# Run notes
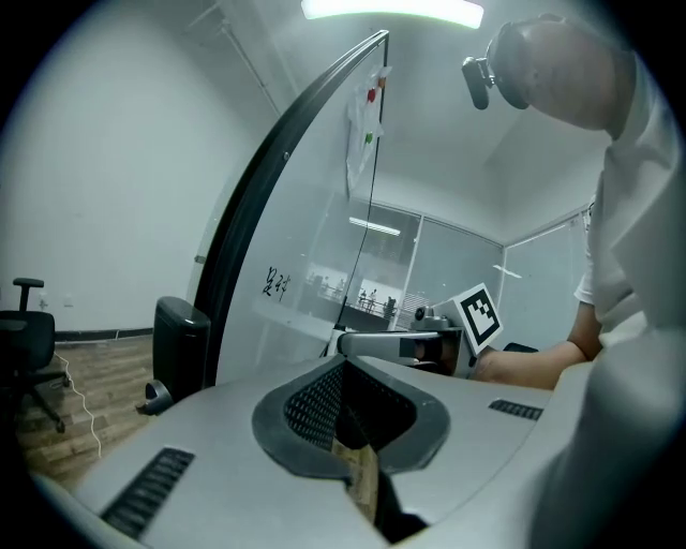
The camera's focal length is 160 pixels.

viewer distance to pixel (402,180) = 1.98 metres
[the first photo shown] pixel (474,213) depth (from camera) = 1.78 metres
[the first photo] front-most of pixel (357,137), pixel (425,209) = Pixel (357,137)
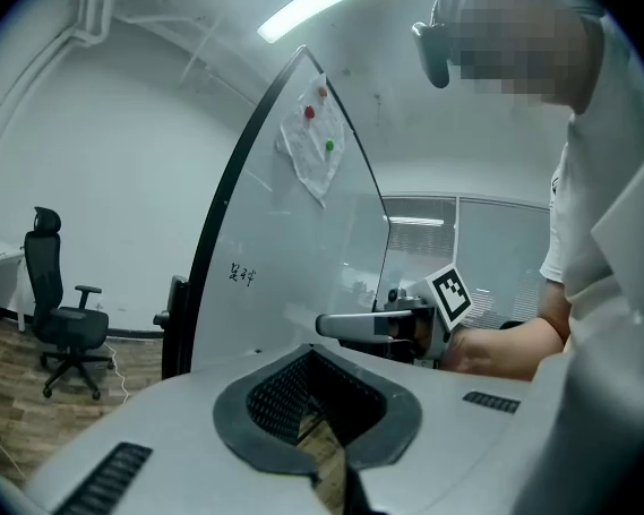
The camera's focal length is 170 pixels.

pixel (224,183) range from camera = 0.20 metres
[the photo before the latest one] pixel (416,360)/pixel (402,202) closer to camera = Pixel (416,360)
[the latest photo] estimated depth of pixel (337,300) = 0.60 metres
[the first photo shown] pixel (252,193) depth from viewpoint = 0.08 metres
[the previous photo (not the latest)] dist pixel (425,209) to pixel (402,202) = 0.31 metres
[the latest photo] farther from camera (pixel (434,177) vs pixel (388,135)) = Pixel (388,135)
